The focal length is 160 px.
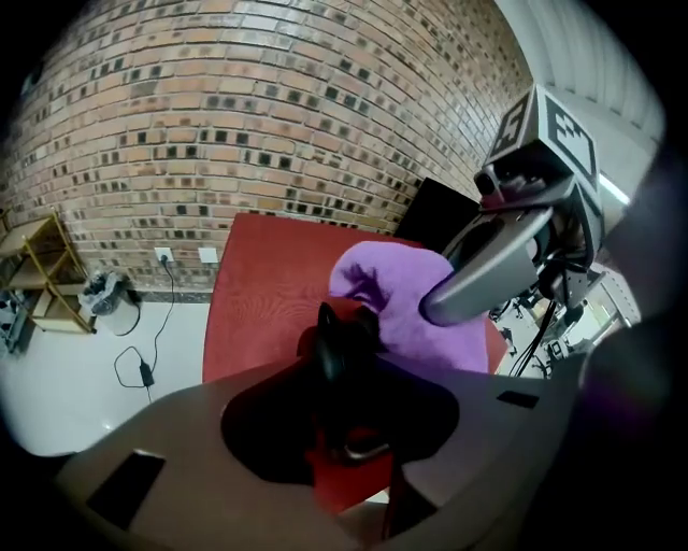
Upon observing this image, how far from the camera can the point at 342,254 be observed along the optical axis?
16.53 inches

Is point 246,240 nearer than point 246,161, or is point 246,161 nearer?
point 246,240

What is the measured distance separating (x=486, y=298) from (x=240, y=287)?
29.9cm

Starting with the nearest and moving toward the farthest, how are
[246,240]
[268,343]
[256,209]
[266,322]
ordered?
[268,343]
[266,322]
[246,240]
[256,209]

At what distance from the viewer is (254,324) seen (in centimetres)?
20.9

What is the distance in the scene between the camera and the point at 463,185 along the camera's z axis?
906mm

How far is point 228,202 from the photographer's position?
0.57 meters

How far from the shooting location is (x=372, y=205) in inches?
32.10

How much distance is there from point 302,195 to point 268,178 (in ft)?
0.53

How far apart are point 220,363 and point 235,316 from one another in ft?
0.22

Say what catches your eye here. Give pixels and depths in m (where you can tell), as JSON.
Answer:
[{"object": "brick wall", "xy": [269, 117]}, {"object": "black kettle", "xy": [335, 343]}, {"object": "cloth", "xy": [414, 308], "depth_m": 0.095}]

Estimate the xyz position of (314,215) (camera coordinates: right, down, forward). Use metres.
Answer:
(-0.115, -0.259, 0.754)

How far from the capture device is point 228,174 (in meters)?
0.49

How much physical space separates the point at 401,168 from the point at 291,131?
540mm

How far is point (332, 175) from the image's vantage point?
25.37 inches

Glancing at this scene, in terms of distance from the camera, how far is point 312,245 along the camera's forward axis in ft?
1.32

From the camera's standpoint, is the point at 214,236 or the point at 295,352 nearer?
the point at 295,352

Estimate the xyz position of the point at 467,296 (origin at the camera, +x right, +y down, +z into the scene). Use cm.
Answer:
(7.4, 1.5, 7.8)
